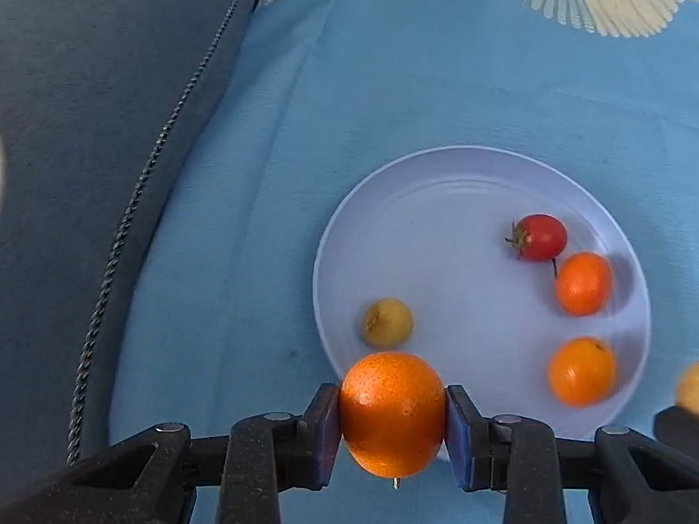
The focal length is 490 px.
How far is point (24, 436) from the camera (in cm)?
16.8
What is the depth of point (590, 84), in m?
0.387
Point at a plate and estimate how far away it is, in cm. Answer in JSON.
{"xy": [421, 230], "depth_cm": 29.9}
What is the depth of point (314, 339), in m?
0.271
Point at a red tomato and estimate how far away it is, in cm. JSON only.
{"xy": [539, 236], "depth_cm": 28.7}
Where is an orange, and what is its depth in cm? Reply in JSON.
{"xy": [392, 397], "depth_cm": 13.2}
